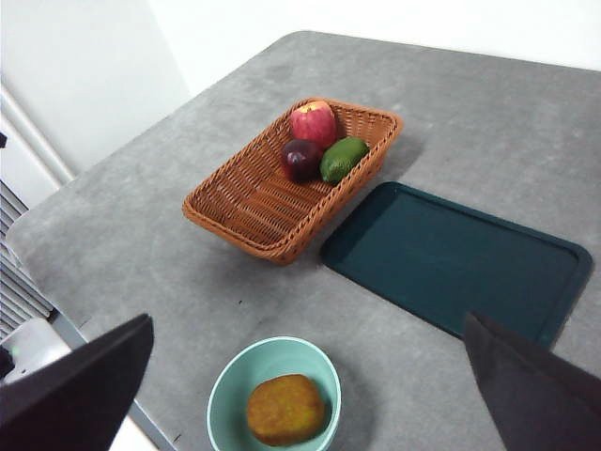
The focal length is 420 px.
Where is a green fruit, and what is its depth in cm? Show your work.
Location: (342, 158)
Endpoints: (321, 179), (359, 138)
Size in pixels = √((359 − 321)² + (179 − 138)²) = 56 px
True size ≈ 7.6 cm
Distance = focal length × true size ÷ size in pixels = 420 × 7.6 ÷ 56 = 57.0 cm
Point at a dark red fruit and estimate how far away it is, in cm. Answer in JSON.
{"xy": [300, 160], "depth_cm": 58.0}
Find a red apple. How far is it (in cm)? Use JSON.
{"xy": [314, 122], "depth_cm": 61.4}
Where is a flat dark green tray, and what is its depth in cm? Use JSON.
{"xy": [451, 258], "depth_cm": 48.5}
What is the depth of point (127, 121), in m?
1.487
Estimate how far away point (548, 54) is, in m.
0.702
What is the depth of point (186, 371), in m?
0.469
